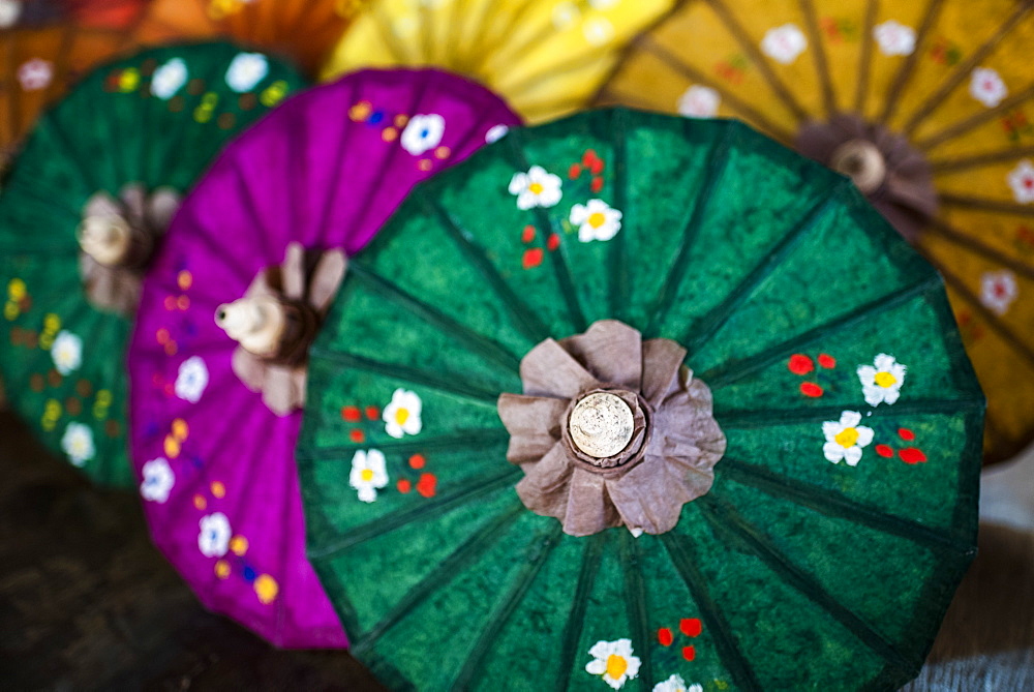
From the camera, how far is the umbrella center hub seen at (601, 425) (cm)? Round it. 57
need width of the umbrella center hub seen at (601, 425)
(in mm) 36
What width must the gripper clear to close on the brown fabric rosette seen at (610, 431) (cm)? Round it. 12
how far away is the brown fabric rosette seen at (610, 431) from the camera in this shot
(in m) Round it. 0.58
